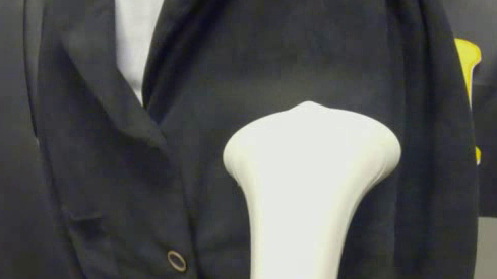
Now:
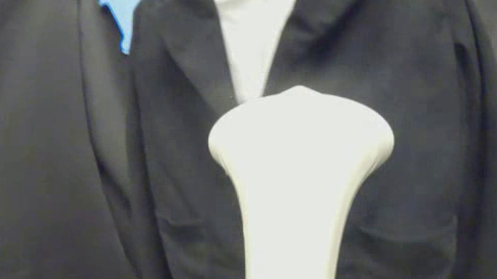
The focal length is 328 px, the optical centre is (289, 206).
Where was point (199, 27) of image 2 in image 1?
[91, 3]
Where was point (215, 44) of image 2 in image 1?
[105, 18]
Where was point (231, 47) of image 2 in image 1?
[122, 20]
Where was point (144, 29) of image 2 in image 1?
[46, 14]
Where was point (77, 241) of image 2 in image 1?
[27, 239]
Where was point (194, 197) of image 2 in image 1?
[89, 190]
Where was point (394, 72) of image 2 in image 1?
[301, 25]
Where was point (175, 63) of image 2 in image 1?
[62, 43]
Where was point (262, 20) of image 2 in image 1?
out of view
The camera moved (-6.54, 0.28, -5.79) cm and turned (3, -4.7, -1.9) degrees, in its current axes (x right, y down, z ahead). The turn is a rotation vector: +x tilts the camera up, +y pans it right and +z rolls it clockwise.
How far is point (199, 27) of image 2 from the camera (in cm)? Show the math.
In image 1: (91, 3)
Lens distortion: too large to triangulate
Depth ≈ 28.6 cm
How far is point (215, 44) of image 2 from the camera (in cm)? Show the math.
In image 1: (105, 18)
Lens distortion: too large to triangulate
Depth ≈ 29.0 cm
